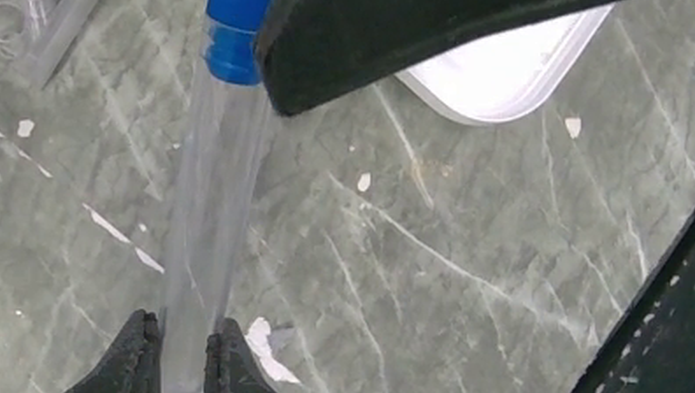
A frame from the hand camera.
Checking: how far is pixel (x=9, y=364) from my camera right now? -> Approximately 27.3 centimeters.
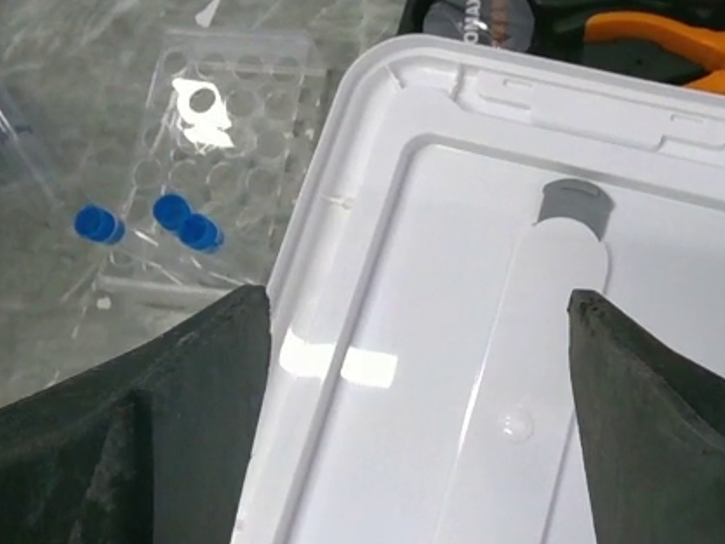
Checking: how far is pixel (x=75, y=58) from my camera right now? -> Approximately 42.6 centimeters.
